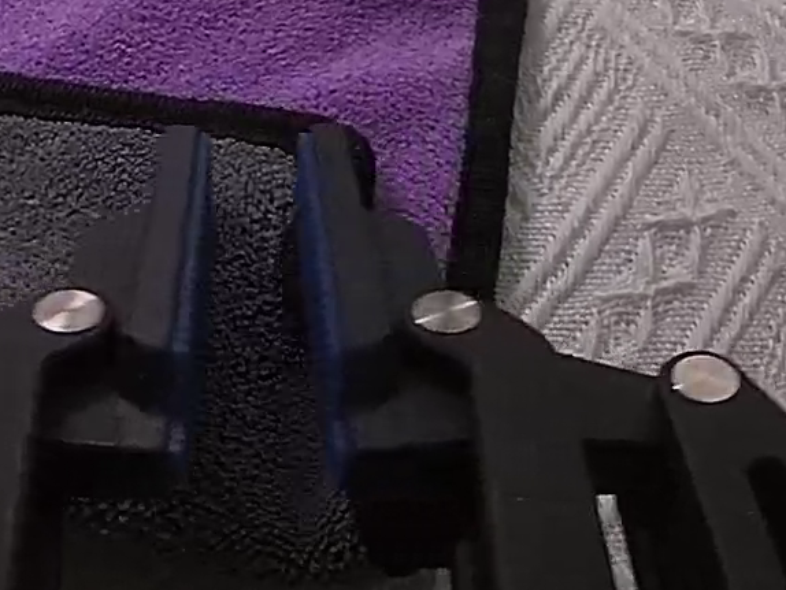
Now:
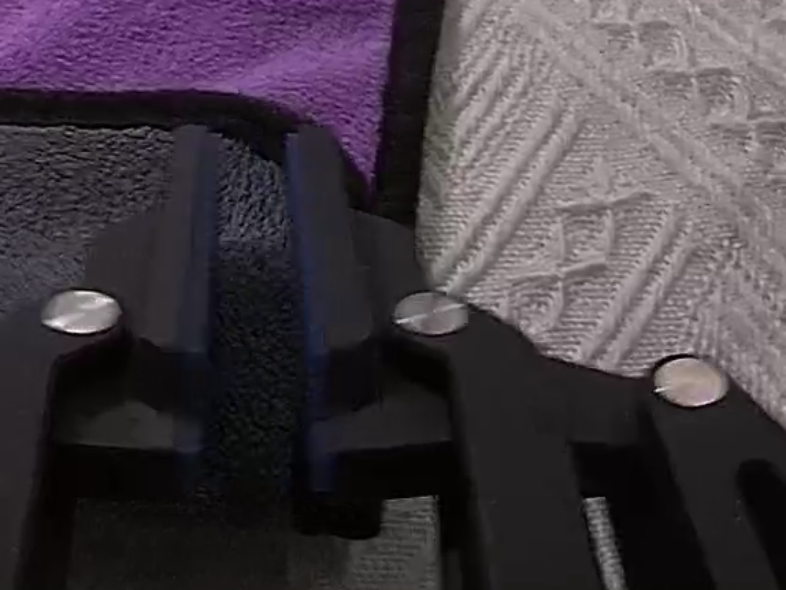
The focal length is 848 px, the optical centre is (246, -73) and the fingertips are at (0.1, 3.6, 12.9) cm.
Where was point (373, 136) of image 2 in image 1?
[458, 142]
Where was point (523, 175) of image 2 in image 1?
[611, 187]
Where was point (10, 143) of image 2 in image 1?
[74, 140]
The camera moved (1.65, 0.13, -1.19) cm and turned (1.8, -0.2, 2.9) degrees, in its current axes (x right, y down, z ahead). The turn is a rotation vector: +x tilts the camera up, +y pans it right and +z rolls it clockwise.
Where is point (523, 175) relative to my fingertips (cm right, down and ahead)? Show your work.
Same point in image 1: (611, 187)
Lens distortion: too large to triangulate
Depth by eye ≈ 14.6 cm
Right of the camera ≈ 5.1 cm
Down from the camera ≈ 4.6 cm
Offset = (right, down, depth) - fingertips = (5.1, 4.6, 14.6) - (0.1, 3.6, 12.9) = (5.0, 1.0, 1.7) cm
Between the fingers? no
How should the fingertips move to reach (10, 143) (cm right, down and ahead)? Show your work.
Same point in image 1: (74, 140)
Lens distortion: too large to triangulate
Depth by eye ≈ 15.4 cm
Right of the camera ≈ -4.5 cm
Down from the camera ≈ 4.1 cm
Offset = (right, down, depth) - fingertips = (-4.5, 4.1, 15.4) - (0.1, 3.6, 12.9) = (-4.6, 0.5, 2.5) cm
Between the fingers? no
